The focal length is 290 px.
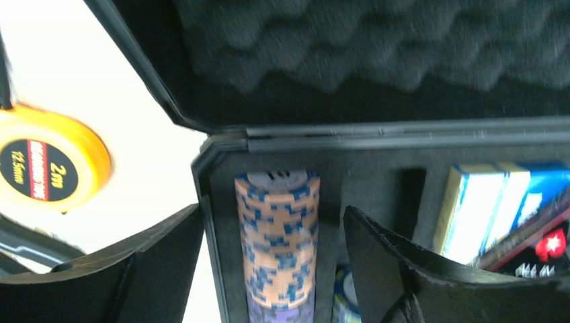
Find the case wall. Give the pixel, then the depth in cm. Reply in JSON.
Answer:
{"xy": [208, 202], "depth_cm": 13.6}

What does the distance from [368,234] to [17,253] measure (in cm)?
23.2

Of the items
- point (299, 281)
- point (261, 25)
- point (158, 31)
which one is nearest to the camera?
point (158, 31)

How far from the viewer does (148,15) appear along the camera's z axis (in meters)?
0.073

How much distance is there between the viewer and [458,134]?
12.7cm

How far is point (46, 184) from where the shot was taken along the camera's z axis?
6.40 inches

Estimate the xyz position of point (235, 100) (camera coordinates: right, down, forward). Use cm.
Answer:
(-2.1, -2.4, 11.4)

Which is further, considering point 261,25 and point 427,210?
point 427,210

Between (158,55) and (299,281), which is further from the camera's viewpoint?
(299,281)

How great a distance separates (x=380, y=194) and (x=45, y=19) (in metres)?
0.192

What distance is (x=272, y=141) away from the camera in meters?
0.123

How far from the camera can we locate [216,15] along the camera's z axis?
0.095 metres

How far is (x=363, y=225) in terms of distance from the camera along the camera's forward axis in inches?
4.43

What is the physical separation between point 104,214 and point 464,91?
22.5 centimetres

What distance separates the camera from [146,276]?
3.38 inches

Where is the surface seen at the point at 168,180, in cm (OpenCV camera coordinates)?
(-7.9, 1.1, 18.9)

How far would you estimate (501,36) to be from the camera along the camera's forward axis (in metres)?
0.101
